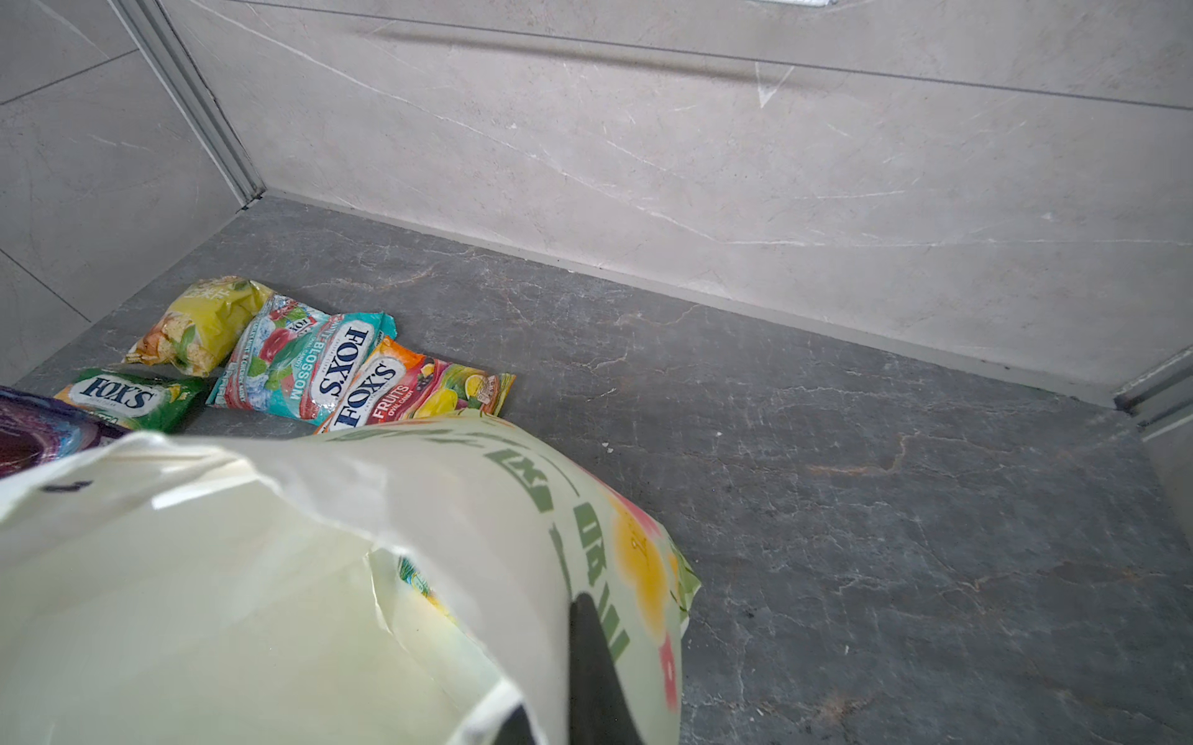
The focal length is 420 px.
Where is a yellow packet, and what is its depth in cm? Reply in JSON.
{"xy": [196, 332], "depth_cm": 41.9}
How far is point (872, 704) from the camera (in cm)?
28.1
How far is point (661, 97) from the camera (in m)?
0.384
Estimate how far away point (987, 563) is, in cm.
32.9
